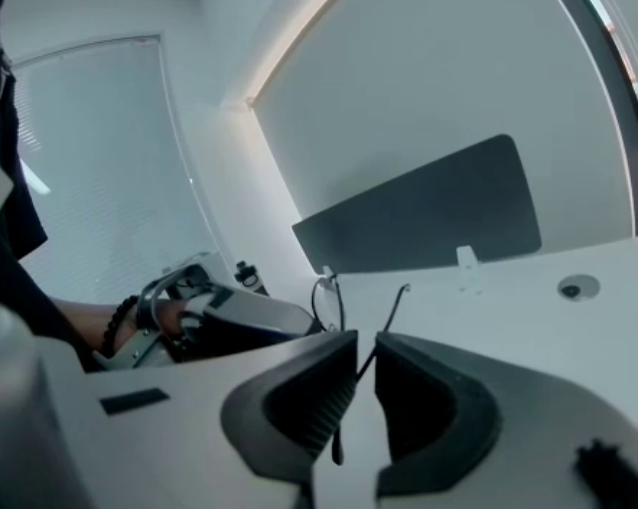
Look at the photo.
### For the point at <283, 234> and the dark divider panel at <417, 215>, which is farther from the camera?
The point at <283, 234>

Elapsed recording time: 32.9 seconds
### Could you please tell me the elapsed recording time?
The elapsed recording time is 32.9 seconds.

### Is the point at <531, 312> more distant from the camera than 40cm? Reply YES or NO.
NO

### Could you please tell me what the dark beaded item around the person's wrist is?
A beaded bracelet

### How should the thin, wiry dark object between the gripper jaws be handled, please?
Gently, without bending it

### For my depth test, please say which of the point at <384, 284> and the point at <293, 255> is the farther object.
The point at <293, 255>

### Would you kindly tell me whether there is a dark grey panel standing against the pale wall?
Yes, a dark grey panel stands against the pale wall.

